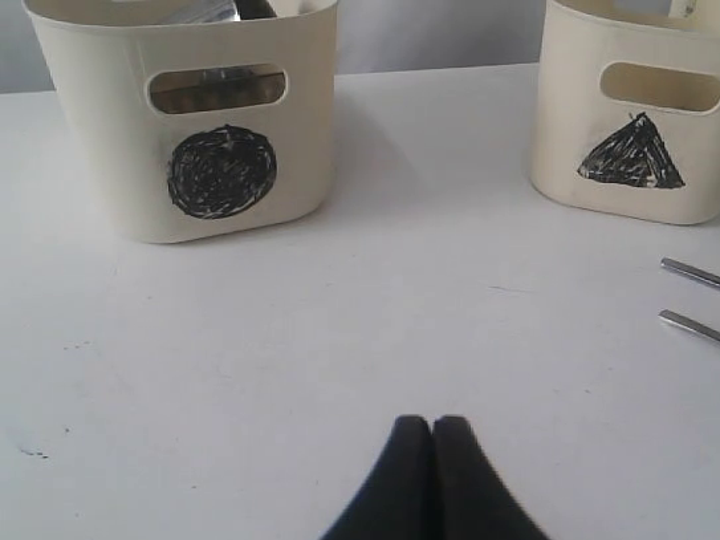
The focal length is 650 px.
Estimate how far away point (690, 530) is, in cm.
28.3
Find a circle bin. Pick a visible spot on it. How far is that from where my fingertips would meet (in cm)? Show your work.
Where the fingertips would meet: at (431, 463), depth: about 12.0 cm
Circle bin: at (187, 118), depth: about 37.1 cm
Ahead = object depth - fingertip depth = 37.1 - 12.0 = 25.1 cm
Right of the fingertips: about -13.4 cm
Down from the fingertips: about -12.8 cm
Total distance = sqrt(ahead^2 + right^2 + down^2) = sqrt(25.1^2 + (-13.4)^2 + (-12.8)^2) = 31.2 cm
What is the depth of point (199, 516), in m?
0.269
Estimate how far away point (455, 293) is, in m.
0.408
